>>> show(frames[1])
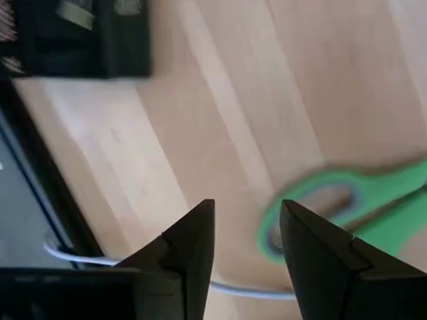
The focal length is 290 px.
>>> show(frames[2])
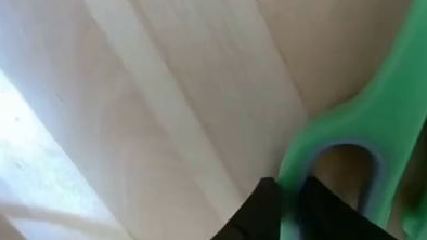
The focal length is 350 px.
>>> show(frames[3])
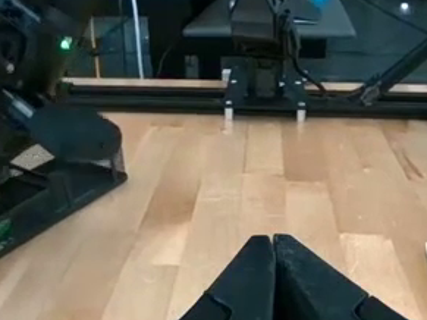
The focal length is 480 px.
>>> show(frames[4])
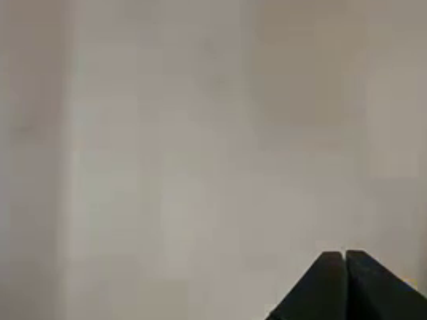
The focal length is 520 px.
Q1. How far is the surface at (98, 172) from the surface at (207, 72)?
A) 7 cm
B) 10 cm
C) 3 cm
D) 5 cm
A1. A

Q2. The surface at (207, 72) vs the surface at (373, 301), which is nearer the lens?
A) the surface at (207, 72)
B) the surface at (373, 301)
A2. B

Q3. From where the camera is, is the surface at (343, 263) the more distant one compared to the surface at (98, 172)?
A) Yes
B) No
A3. B

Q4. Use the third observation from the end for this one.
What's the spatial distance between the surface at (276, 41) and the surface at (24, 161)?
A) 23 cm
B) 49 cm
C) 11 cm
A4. C

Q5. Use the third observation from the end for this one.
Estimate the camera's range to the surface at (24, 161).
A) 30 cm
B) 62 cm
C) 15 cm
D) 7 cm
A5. C

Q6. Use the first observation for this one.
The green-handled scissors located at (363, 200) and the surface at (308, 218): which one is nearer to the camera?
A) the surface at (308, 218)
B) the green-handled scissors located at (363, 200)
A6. A

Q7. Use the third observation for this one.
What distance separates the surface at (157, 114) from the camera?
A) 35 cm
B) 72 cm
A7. B

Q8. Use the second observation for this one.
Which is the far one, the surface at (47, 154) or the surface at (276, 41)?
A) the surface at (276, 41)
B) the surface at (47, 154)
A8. B

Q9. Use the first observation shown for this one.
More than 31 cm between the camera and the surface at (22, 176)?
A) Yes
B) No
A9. B

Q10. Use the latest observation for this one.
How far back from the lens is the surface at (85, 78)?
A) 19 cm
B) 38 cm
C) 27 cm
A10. C

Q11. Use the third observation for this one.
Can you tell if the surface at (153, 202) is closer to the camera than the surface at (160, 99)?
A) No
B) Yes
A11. B

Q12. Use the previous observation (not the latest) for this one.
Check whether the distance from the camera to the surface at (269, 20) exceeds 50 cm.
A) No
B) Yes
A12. B

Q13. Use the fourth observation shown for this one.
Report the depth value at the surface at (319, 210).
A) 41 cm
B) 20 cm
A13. B

